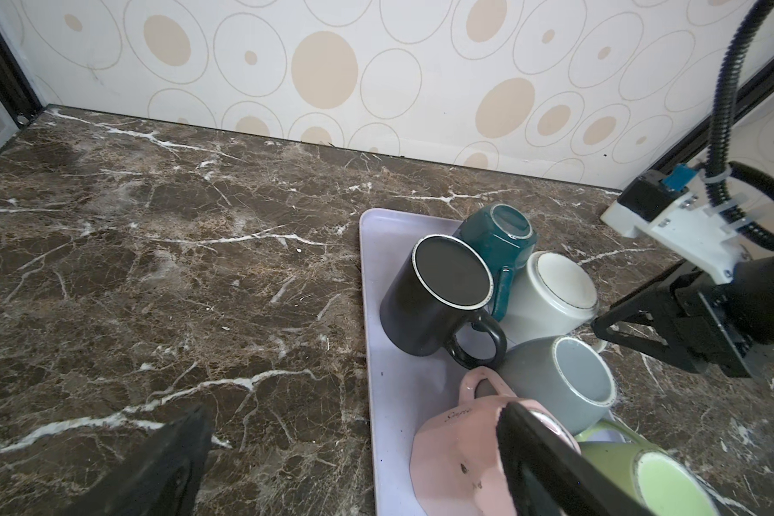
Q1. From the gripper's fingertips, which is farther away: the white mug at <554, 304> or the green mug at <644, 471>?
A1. The white mug.

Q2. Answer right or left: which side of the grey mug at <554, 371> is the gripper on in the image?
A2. Left.

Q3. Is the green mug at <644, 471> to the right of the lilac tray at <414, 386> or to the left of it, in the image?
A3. Right.

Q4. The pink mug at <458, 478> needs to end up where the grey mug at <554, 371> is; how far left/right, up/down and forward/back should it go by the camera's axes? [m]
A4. Right: 0.086 meters, up: 0.053 meters, forward: 0.033 meters.

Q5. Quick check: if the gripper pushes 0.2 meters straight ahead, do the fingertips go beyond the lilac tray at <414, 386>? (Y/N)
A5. Y.

